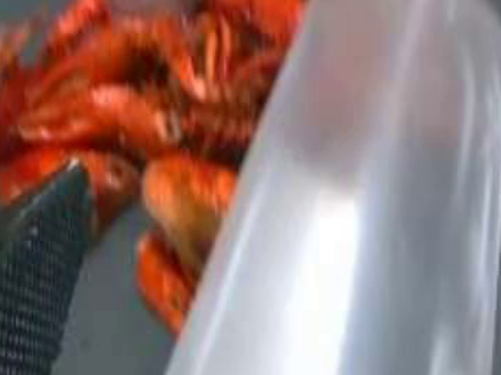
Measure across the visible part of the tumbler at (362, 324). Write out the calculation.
True size ≈ 6.4 cm
Edge pixels: (207, 269), (491, 370)
Size in pixels = √((491 - 207)² + (370 - 269)²) = 301 px
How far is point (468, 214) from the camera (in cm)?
15.1
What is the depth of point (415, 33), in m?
0.154
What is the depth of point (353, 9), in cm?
16.2
